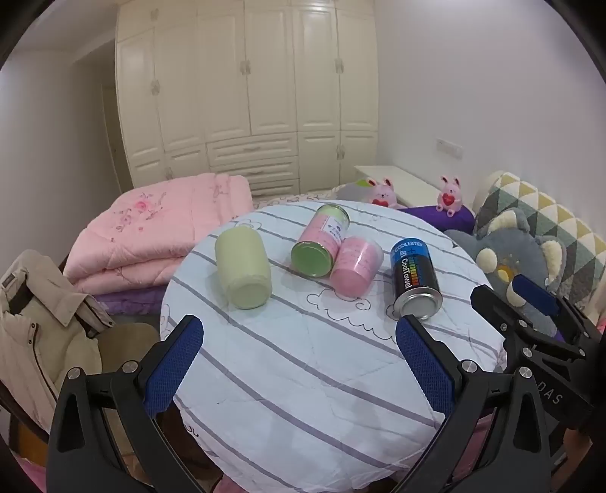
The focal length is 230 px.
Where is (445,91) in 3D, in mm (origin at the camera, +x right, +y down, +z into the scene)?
(935, -998, 999)

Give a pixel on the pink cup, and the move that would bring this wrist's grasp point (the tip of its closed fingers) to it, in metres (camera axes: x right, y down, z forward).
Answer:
(356,266), offset (0.077, -0.013, 0.169)

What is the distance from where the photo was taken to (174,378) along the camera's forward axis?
75mm

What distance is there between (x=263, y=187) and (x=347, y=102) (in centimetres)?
111.9

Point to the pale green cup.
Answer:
[243, 269]

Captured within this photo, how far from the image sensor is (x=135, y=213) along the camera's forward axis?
0.967 metres

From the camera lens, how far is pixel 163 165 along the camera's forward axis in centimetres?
176.5

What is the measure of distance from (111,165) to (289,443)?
3863 mm

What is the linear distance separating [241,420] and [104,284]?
3.174 feet

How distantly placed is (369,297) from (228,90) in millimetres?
1973

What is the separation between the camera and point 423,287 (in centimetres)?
24.5

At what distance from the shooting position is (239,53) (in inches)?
53.86

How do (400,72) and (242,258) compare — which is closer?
(242,258)

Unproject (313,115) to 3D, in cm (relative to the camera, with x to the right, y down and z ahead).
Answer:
(13.1, -117.2, 181.2)

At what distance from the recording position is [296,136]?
1.899m

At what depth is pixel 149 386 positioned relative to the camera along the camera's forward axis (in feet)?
0.185

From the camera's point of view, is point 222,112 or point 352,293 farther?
point 222,112

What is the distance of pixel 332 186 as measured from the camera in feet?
7.312

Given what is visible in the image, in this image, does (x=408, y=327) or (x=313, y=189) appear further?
(x=313, y=189)
